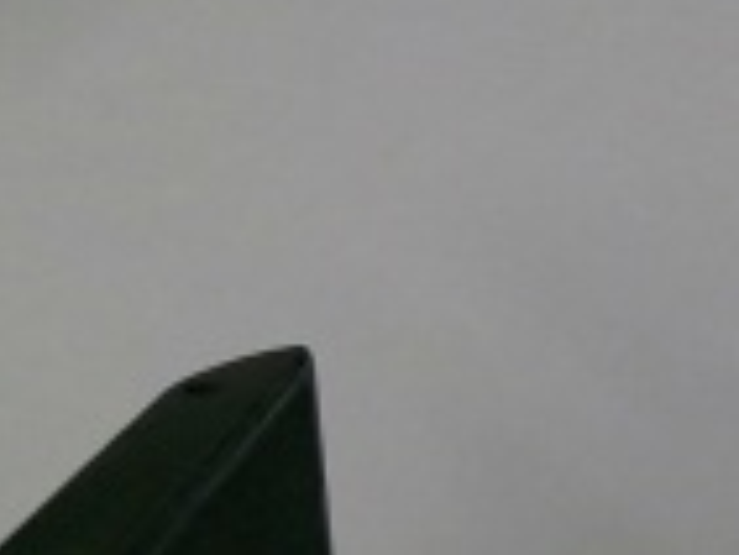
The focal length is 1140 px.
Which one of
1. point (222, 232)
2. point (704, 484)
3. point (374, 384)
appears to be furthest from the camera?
point (222, 232)

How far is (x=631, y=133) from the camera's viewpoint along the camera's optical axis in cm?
22.3

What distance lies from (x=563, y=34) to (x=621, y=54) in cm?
1.4

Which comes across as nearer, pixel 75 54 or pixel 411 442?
pixel 411 442

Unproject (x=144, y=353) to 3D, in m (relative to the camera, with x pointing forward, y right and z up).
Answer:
(0.217, -0.038, -0.014)

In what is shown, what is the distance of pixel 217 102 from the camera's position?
0.825 feet

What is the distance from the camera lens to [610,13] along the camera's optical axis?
0.244m

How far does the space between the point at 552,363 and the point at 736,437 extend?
35mm

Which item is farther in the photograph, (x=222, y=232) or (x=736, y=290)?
(x=222, y=232)

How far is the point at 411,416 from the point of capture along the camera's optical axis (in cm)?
19.7

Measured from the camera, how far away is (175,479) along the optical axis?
80mm

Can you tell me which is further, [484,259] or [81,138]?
[81,138]

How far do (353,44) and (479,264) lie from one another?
0.067 metres

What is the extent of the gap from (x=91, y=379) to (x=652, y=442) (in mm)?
99

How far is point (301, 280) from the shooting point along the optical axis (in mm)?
219

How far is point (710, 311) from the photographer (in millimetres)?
195

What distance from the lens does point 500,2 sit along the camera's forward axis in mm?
252

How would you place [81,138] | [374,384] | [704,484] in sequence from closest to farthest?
[704,484] → [374,384] → [81,138]

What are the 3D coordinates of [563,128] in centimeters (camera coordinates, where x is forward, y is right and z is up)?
(22.7, 3.9, 3.0)

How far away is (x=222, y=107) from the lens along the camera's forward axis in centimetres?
25.0

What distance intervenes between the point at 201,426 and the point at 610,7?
0.599 feet

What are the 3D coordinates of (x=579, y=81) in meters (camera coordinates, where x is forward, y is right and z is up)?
(0.234, 0.043, 0.041)

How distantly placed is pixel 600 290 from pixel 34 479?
10.0 centimetres
